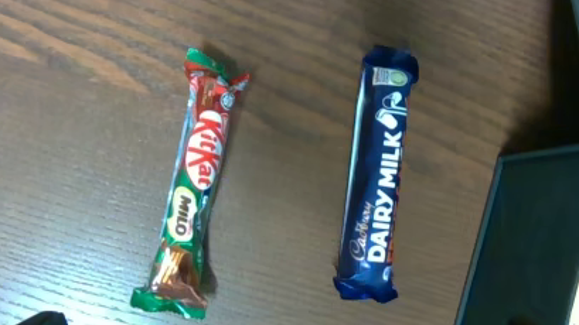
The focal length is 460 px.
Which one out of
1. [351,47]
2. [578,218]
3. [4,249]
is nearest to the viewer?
[578,218]

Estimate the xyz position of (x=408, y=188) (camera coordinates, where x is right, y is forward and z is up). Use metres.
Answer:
(0.073, 0.284, -0.016)

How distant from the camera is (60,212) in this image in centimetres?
24.9

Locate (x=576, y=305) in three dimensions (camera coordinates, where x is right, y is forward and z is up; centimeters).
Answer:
(15.1, 24.2, -7.6)

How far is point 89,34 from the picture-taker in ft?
0.850

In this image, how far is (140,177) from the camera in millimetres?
258

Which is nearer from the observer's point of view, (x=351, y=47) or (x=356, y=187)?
(x=356, y=187)

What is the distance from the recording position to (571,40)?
12.20 inches

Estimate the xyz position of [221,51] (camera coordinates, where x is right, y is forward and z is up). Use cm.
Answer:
(-4.0, 27.1, 6.5)

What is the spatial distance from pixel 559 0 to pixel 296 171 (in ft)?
0.696

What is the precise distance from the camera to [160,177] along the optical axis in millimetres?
260

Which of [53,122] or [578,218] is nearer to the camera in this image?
[578,218]

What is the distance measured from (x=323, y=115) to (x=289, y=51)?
0.141 ft

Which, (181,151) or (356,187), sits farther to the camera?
(356,187)

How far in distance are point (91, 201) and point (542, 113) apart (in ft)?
0.935

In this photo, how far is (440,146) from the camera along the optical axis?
0.949 feet

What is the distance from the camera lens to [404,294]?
27.9cm

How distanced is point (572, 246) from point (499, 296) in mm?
53

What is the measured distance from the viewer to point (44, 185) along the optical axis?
0.249m

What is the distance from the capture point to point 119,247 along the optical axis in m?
0.253

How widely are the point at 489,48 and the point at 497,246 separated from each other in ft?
0.414

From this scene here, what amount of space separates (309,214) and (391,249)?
5.1cm

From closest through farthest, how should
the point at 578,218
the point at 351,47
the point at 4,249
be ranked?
the point at 578,218, the point at 4,249, the point at 351,47
